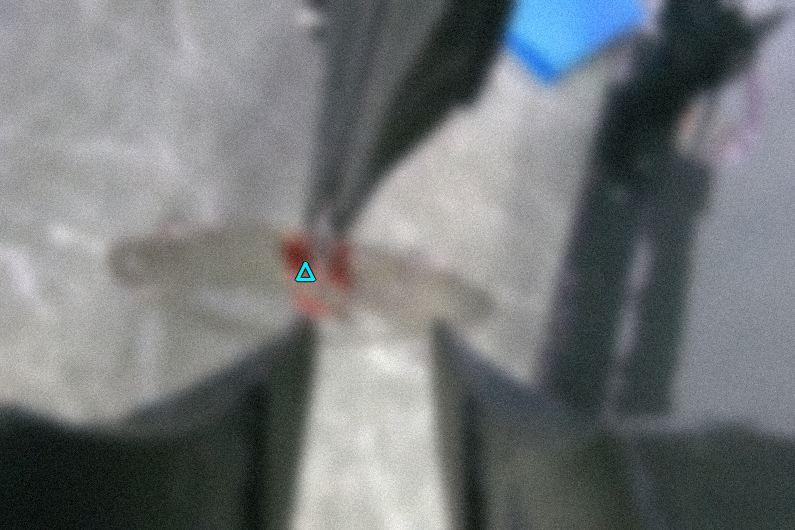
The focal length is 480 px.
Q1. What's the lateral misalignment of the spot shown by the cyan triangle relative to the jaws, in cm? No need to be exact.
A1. Left 2 centimetres

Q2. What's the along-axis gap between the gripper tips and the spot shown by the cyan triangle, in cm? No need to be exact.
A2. 2 centimetres

